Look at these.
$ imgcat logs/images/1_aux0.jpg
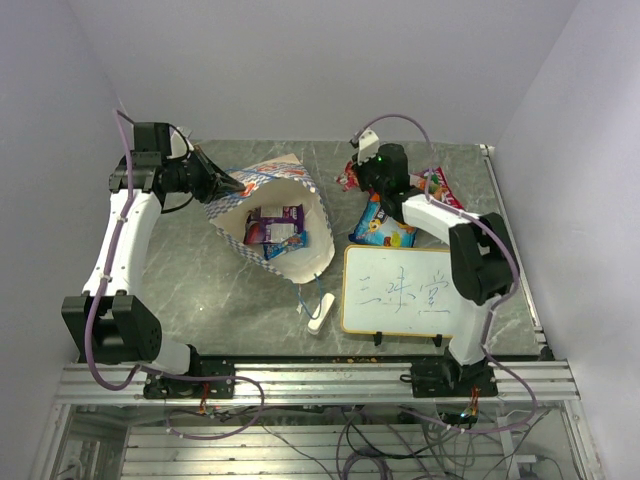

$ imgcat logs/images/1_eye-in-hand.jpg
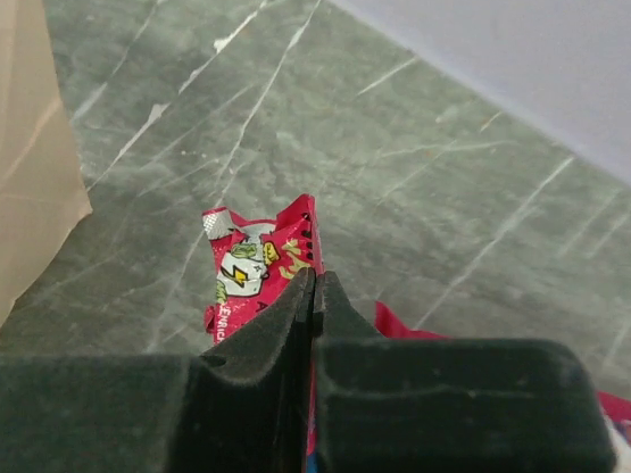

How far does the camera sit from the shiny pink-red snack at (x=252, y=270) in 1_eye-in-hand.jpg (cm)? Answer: 18.2 centimetres
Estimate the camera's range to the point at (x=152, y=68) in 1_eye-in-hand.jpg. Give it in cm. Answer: 31.3 centimetres
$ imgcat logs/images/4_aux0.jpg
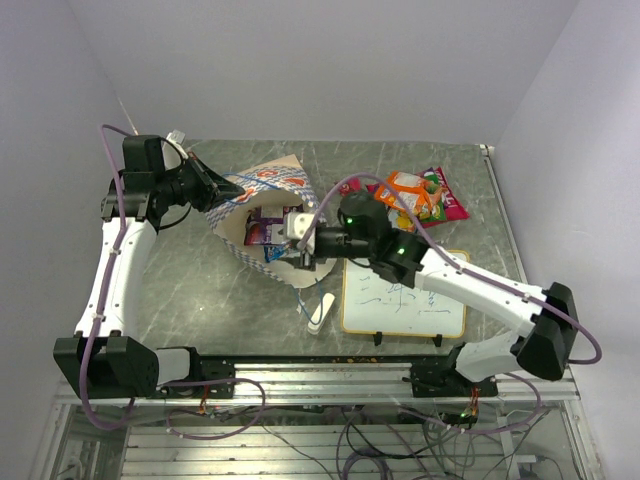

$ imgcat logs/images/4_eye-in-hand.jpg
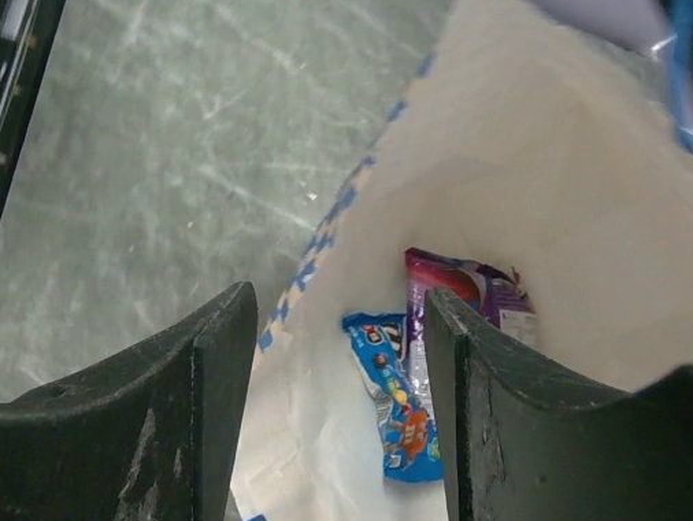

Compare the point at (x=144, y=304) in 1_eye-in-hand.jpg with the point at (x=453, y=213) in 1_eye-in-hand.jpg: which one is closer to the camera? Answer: the point at (x=144, y=304) in 1_eye-in-hand.jpg
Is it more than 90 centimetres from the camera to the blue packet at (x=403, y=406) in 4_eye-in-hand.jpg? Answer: no
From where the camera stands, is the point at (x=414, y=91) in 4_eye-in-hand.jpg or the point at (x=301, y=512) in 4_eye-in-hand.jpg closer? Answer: the point at (x=414, y=91) in 4_eye-in-hand.jpg
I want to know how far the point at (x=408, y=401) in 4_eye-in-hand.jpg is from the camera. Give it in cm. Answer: 37.6 centimetres
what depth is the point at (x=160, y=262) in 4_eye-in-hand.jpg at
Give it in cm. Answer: 38.4 centimetres
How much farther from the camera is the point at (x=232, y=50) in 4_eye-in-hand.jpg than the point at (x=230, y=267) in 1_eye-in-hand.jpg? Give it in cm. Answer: 26.5 centimetres
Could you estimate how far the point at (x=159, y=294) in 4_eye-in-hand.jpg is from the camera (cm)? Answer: 37.8 centimetres
